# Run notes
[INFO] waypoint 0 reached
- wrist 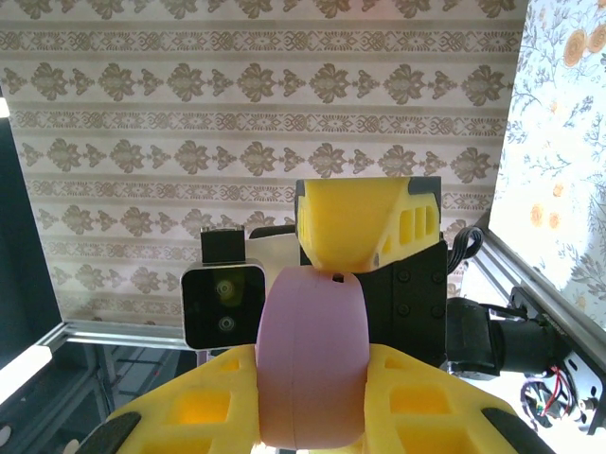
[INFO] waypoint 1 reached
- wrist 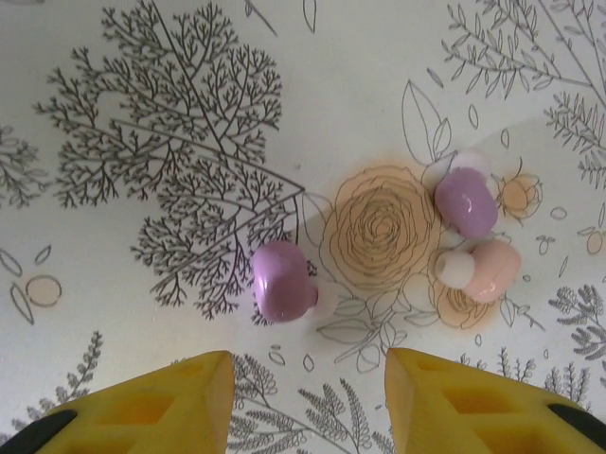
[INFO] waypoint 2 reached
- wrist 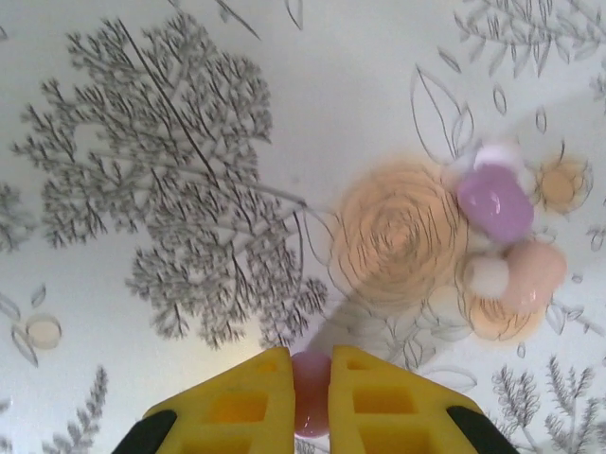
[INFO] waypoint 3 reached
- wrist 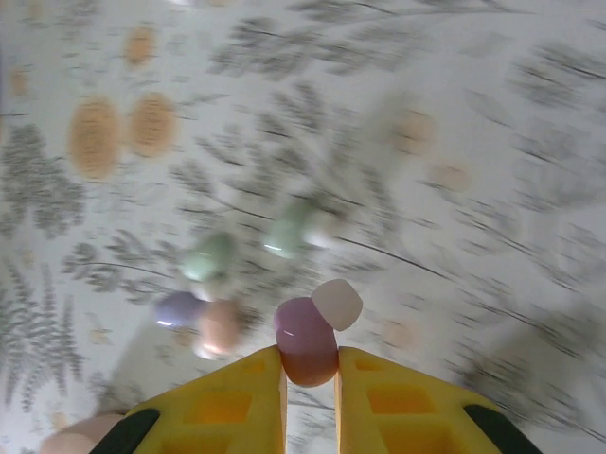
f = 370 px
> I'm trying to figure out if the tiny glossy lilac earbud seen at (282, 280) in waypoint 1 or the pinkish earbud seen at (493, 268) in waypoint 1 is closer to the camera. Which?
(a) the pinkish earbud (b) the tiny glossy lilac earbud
(b)
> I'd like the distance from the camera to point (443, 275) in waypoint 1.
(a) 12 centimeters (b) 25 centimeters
(a)
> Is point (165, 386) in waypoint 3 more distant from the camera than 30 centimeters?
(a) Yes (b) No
(b)
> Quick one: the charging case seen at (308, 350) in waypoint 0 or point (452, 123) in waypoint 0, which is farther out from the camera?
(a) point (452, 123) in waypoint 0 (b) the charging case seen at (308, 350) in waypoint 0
(a)
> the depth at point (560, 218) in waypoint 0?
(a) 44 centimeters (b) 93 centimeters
(a)
